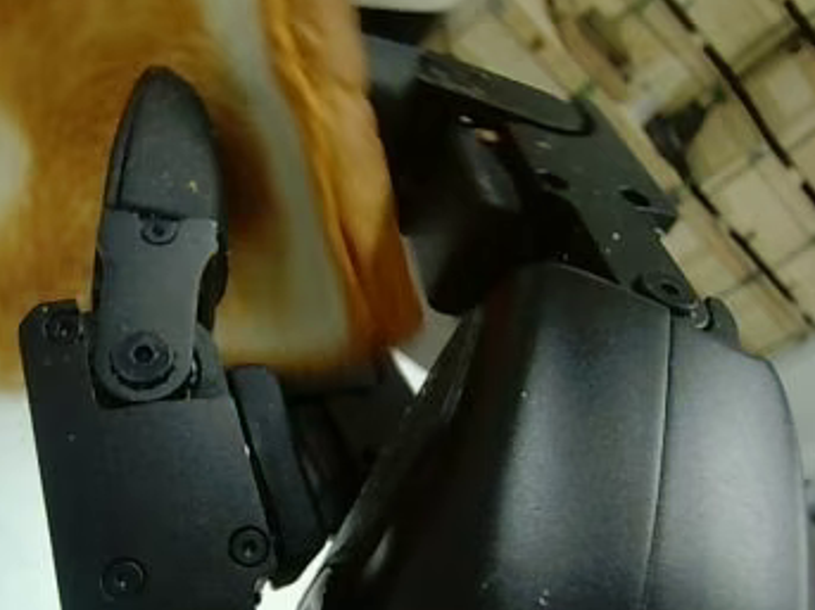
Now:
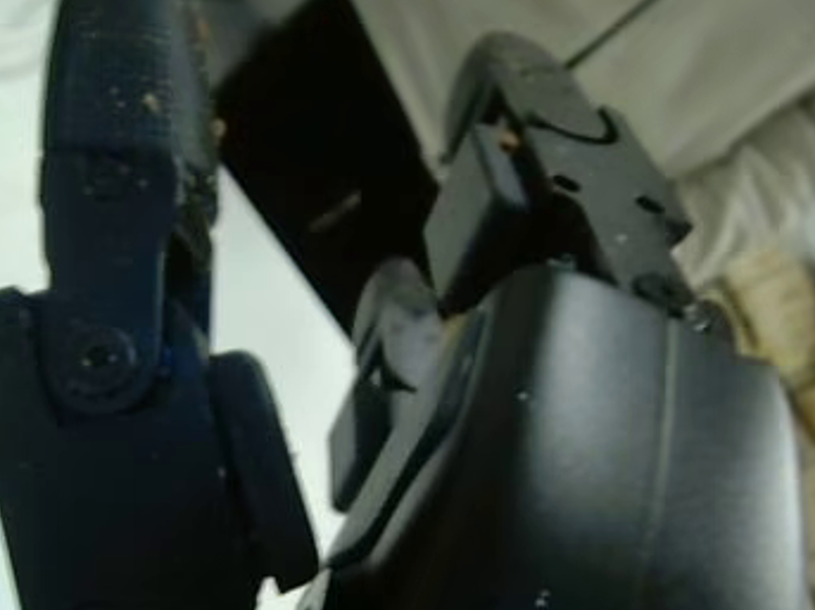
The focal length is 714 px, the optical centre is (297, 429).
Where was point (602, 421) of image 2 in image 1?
moved
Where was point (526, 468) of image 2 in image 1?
on the gripper
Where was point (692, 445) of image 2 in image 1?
on the gripper
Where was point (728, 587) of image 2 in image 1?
on the gripper
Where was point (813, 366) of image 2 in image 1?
out of view
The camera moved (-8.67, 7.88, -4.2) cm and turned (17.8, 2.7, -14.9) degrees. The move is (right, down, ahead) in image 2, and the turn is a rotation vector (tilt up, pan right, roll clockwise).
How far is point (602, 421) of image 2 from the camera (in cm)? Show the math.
In image 1: it moved, so can't triangulate
Depth by eye: about 7.1 cm
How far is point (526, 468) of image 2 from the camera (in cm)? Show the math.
In image 1: it moves with the camera, so can't triangulate
Depth by eye: about 6.7 cm
